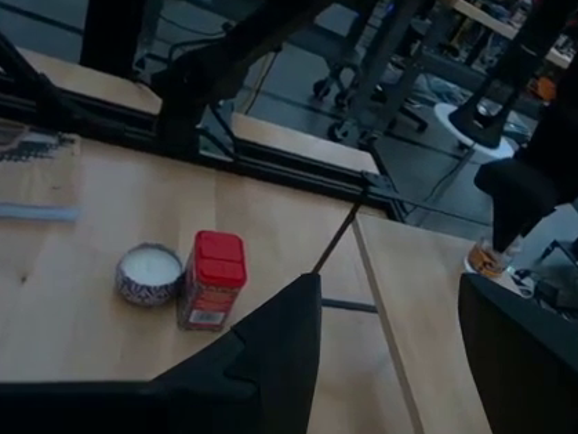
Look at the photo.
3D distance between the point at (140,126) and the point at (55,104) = 0.116 m
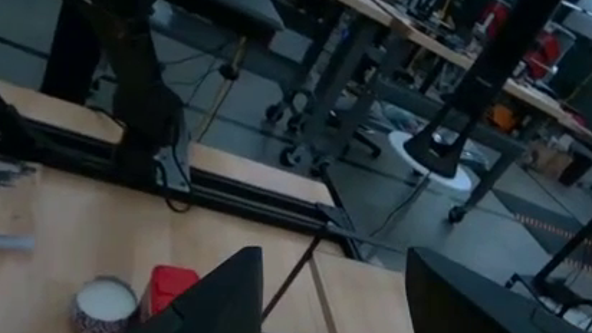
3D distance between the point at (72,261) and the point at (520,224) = 3.902 m
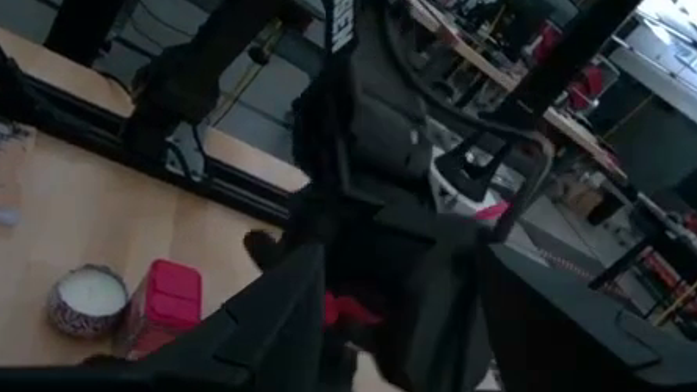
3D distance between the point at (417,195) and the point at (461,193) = 1.657 m
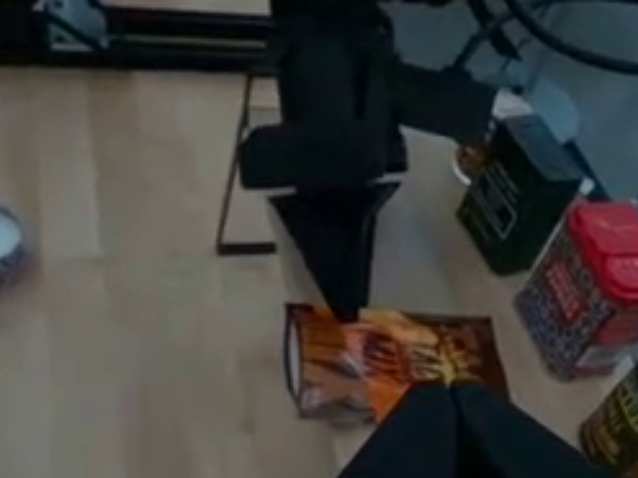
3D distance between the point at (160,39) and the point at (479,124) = 0.487 m
